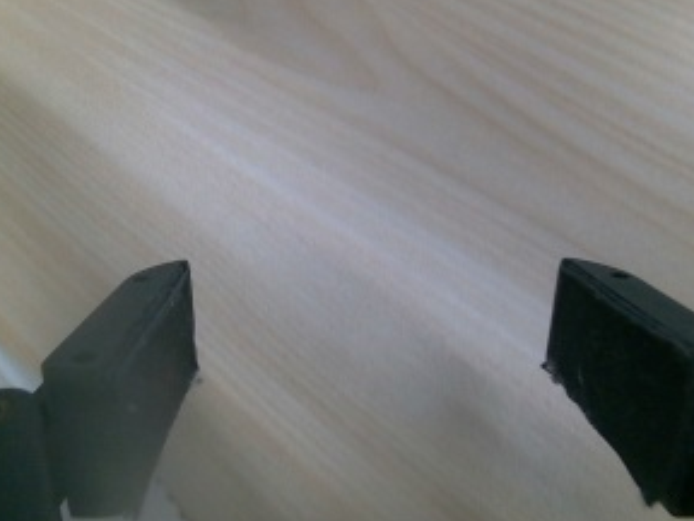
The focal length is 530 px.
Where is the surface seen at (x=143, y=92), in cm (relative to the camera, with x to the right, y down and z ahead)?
(-7.0, -5.7, 17.6)

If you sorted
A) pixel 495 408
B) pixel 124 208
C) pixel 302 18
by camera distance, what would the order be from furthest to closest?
pixel 302 18 → pixel 124 208 → pixel 495 408

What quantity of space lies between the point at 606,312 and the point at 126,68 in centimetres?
16.9

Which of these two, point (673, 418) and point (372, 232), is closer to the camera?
point (673, 418)

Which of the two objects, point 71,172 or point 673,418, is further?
point 71,172

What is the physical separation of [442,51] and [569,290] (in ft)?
0.37

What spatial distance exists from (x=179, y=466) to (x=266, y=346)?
3.9cm

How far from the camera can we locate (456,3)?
0.611 ft

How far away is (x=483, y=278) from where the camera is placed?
0.15 meters

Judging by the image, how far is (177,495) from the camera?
0.14 meters

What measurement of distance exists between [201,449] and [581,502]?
0.323 feet

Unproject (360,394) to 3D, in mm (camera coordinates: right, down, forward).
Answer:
(3, 36, 142)

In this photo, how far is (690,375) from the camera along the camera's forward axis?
0.230ft

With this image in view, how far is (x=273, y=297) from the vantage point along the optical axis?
0.498 ft

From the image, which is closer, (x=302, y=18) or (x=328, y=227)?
(x=328, y=227)

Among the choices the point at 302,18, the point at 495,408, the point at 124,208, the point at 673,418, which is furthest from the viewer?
the point at 302,18

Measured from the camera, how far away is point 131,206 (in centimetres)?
16.2

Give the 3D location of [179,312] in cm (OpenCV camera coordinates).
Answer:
(-2.9, 0.9, 8.9)

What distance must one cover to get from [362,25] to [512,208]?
0.08 m

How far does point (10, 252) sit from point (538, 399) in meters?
0.16

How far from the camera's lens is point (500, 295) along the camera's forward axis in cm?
15.1

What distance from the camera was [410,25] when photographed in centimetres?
18.4

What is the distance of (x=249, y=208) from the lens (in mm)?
161
